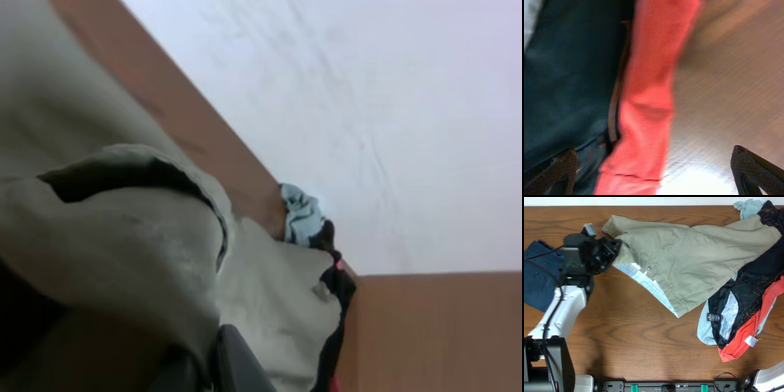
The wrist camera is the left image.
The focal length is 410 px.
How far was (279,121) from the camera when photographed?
0.52 metres

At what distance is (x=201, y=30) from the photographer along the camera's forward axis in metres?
0.40

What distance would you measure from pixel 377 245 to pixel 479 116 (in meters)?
0.40

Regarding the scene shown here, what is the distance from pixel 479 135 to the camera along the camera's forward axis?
0.54 m

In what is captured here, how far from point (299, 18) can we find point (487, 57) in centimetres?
19.0

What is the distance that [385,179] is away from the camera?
63.3 centimetres

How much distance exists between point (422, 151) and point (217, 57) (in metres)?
0.30

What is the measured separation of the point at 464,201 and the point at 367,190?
0.16 meters

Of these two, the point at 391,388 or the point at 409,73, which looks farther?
the point at 391,388

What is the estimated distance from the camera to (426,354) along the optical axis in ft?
3.11

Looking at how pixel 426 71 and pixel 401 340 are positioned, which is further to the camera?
pixel 401 340

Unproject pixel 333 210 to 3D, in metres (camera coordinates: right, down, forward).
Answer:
(0.121, 0.025, 0.732)

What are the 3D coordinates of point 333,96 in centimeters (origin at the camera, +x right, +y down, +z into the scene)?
(7.8, -11.1, 47.4)

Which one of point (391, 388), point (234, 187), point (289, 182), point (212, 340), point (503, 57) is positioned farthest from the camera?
point (391, 388)

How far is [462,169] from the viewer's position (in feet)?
2.00

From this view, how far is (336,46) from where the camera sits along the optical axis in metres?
0.41

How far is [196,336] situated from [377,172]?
0.57 meters

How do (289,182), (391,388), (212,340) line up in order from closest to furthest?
(212,340) → (289,182) → (391,388)

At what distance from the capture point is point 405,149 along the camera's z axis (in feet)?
1.85

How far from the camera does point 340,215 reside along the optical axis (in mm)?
747

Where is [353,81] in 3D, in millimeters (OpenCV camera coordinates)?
(96, -120, 452)

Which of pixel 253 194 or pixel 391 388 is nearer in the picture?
pixel 253 194

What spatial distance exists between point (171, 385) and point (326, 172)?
0.57 m
